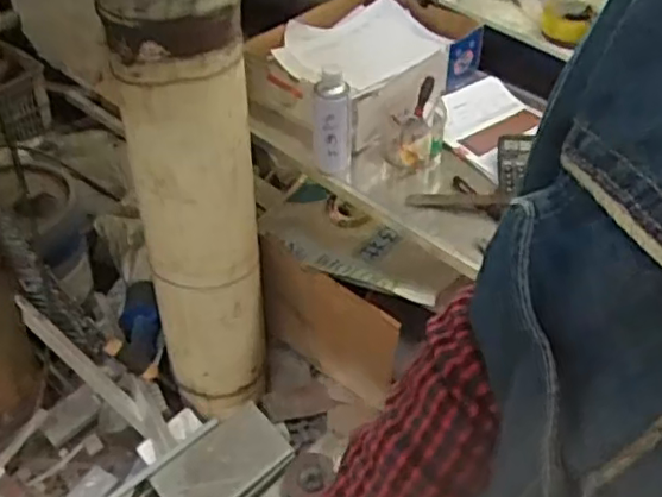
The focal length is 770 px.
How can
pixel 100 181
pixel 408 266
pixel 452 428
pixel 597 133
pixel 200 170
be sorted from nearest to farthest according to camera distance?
1. pixel 597 133
2. pixel 452 428
3. pixel 200 170
4. pixel 408 266
5. pixel 100 181

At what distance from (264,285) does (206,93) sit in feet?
1.589

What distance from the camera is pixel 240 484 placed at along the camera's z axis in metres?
1.379

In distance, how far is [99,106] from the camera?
7.023 feet

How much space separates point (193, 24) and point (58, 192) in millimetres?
718

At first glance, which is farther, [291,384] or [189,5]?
[291,384]

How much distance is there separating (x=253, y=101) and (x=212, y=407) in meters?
0.612

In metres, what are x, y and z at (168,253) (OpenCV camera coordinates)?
(-0.278, 0.009, 1.327)

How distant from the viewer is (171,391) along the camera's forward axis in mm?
1577

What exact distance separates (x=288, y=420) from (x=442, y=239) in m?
0.584

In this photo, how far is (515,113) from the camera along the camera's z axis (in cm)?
147.4

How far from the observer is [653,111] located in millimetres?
202

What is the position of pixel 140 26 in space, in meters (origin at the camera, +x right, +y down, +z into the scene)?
(-0.264, -0.309, 1.071)

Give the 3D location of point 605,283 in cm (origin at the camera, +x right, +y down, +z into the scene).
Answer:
(7.1, 0.9, 19.5)

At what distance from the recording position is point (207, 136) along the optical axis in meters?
1.176

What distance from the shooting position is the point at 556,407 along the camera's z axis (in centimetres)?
19.4

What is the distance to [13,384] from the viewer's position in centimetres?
150.5

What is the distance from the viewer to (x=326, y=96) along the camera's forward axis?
1239 mm

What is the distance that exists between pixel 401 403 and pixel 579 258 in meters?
0.234

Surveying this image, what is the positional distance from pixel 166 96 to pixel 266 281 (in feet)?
1.646

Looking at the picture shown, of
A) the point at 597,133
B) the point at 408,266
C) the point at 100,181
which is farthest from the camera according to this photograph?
the point at 100,181

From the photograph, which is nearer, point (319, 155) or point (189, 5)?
point (189, 5)

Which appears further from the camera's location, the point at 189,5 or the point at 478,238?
the point at 478,238
